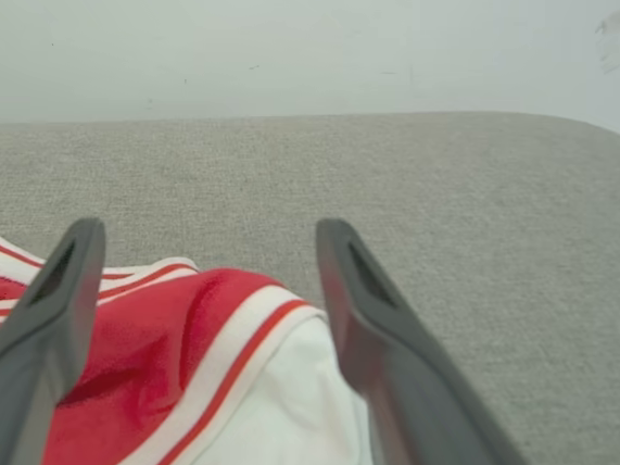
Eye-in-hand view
(1) depth check: the spot at pixel (x=165, y=142) vs the spot at pixel (x=321, y=66), which is farther
(A) the spot at pixel (x=321, y=66) (B) the spot at pixel (x=165, y=142)
Solution: A
(2) I need to know which of the spot at pixel (x=190, y=124) and the spot at pixel (x=598, y=331) is farther from the camera.
(A) the spot at pixel (x=190, y=124) (B) the spot at pixel (x=598, y=331)
Solution: A
(3) Say the depth of the spot at pixel (x=129, y=444).
(A) 48 cm (B) 83 cm (C) 16 cm (D) 28 cm
Solution: C
(4) What's the distance from my viewpoint to the spot at pixel (x=230, y=236)?
(A) 14 cm (B) 48 cm (C) 88 cm (D) 26 cm
Solution: D
(5) What's the distance from my viewpoint to the spot at pixel (x=576, y=275)?
(A) 12 cm (B) 18 cm (C) 27 cm
Solution: C
